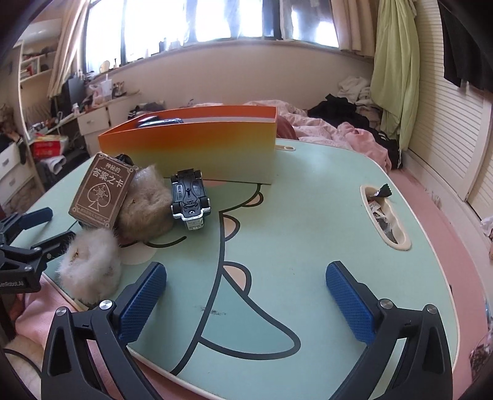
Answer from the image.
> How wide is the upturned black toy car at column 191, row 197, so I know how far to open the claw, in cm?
The upturned black toy car at column 191, row 197: about 2.8 cm.
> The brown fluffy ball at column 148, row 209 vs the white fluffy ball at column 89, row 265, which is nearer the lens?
Going with the white fluffy ball.
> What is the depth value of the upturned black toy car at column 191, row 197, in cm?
About 14.8 cm.
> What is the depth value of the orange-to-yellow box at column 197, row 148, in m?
The camera is 0.188 m from the orange-to-yellow box at column 197, row 148.
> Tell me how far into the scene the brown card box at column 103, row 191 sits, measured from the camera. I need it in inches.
Around 4.6 in.
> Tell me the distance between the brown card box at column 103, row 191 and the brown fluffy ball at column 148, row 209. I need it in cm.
Around 4.1 cm, point to point.
